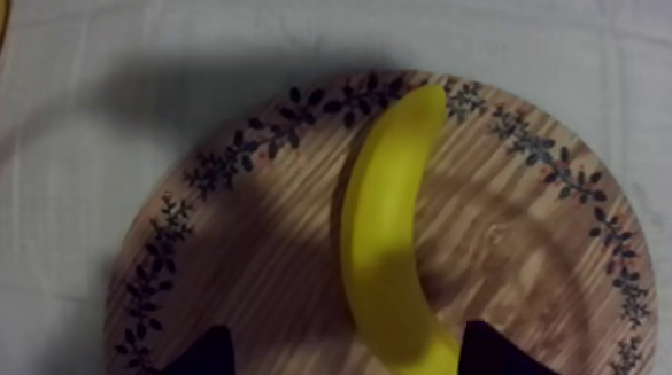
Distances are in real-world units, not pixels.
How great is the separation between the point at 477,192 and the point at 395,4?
0.114 meters

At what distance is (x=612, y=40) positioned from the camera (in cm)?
23.3

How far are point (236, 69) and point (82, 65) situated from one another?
0.331 ft

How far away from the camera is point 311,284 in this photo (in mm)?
232

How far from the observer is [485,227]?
0.232 m

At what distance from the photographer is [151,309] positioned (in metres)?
0.230

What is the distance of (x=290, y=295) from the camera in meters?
0.232

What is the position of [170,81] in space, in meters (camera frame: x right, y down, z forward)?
(-0.093, -0.060, 0.234)

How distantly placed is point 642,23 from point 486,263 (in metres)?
0.197

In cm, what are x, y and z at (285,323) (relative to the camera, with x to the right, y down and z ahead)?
(-2.7, 7.4, 23.3)

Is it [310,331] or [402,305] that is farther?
[310,331]

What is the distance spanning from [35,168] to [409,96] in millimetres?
230

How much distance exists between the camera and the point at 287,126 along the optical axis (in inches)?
9.04

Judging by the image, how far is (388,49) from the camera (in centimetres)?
23.4

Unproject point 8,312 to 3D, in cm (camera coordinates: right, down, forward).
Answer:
(-22.8, 8.6, 23.8)

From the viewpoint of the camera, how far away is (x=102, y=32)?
23.2 cm

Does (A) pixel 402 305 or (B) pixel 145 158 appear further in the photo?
(B) pixel 145 158

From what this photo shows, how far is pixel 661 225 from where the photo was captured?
9.17 inches

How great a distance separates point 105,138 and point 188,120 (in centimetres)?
5.5

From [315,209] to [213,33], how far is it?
4.49 inches

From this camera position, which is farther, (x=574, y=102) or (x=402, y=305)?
(x=574, y=102)
